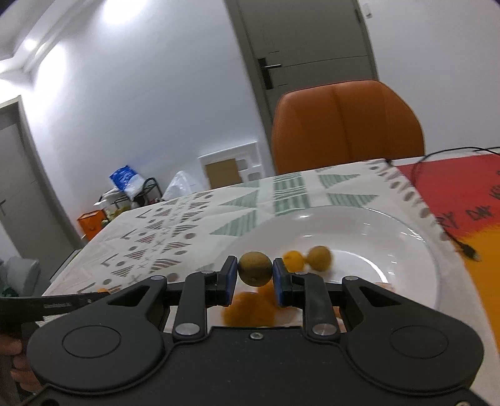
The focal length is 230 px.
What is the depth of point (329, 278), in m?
0.215
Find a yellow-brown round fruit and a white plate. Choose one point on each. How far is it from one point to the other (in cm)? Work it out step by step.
Yellow-brown round fruit: pixel (254, 265), depth ≈ 12.7 cm
White plate: pixel (370, 245), depth ≈ 21.8 cm
Gap in the image plane ≈ 11.9 cm
Depth gap = 21.8 - 12.7 = 9.1 cm
Straight-line distance = √(gap in the image plane² + depth gap²) = √(11.9² + 9.1²) = 15.0 cm
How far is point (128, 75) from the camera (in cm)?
145.1
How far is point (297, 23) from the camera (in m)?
1.192
